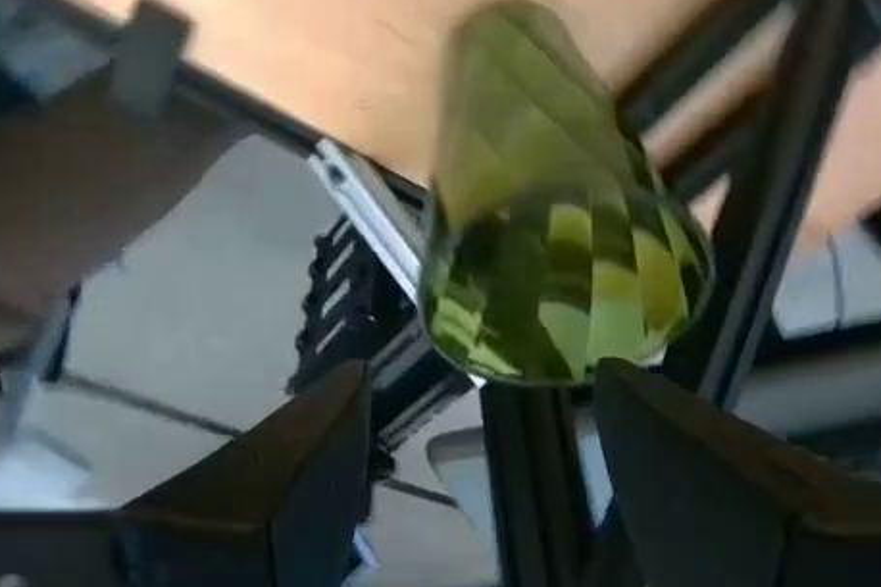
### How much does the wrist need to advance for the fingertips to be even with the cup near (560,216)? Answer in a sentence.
The gripper's remaining advance to be level with the cup near (560,216) is 8.2 centimetres.

